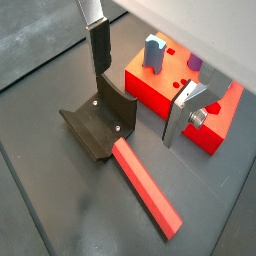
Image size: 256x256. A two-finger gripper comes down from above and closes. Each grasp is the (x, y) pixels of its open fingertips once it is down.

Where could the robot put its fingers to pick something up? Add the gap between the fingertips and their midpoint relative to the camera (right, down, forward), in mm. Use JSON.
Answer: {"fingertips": [[131, 197], [152, 175]], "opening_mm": 51, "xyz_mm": [31, 79, 281]}

